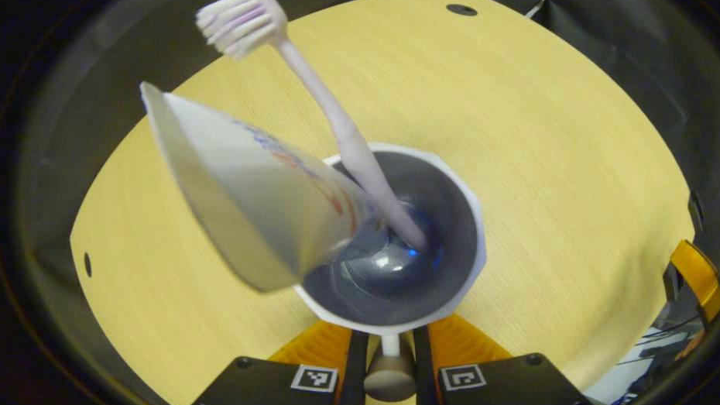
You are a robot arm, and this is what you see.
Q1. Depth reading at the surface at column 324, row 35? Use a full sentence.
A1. The depth of the surface at column 324, row 35 is 12.7 inches.

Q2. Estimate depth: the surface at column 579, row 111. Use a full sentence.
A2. The range from the camera to the surface at column 579, row 111 is 8.9 inches.

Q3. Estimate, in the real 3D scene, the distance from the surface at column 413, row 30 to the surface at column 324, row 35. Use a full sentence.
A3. The segment joining the surface at column 413, row 30 and the surface at column 324, row 35 has a length of 5.9 inches.

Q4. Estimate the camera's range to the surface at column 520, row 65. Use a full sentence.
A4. The photo places the surface at column 520, row 65 at a depth of 10.2 inches.

